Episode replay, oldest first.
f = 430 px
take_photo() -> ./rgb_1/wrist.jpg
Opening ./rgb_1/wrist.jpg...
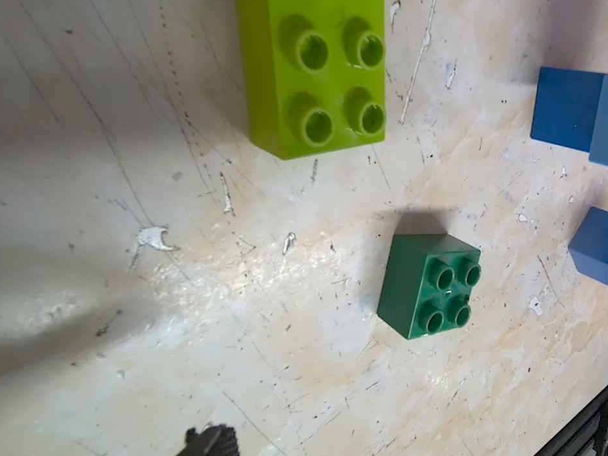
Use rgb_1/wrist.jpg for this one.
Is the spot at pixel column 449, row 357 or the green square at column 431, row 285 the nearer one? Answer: the green square at column 431, row 285
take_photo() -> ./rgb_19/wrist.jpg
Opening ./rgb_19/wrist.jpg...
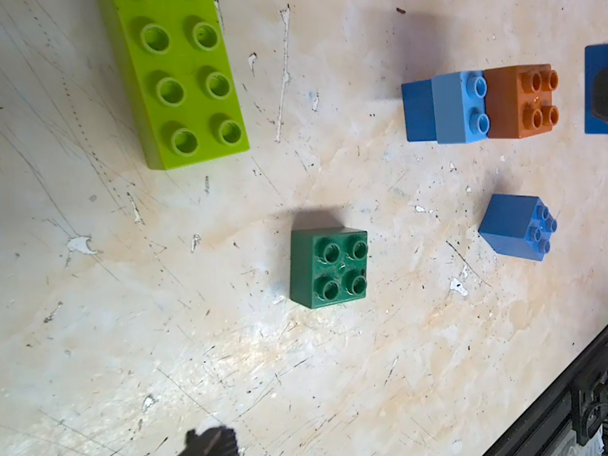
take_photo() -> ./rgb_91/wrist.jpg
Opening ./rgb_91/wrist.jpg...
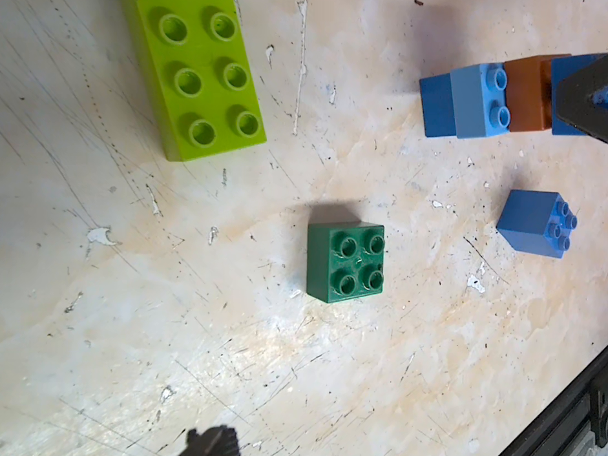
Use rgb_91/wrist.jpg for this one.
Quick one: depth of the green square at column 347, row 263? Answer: 20.1 cm
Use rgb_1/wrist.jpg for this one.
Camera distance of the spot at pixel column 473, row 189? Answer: 17.6 cm
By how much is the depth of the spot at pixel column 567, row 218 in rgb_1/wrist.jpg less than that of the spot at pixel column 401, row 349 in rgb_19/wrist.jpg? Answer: 3.6 cm
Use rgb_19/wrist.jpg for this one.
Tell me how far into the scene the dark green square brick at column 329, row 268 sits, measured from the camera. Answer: 20.4 cm
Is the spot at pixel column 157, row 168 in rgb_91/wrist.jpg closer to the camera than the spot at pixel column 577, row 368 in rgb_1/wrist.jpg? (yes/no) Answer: yes
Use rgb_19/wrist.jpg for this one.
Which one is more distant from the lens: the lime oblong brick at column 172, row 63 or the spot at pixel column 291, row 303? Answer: the spot at pixel column 291, row 303
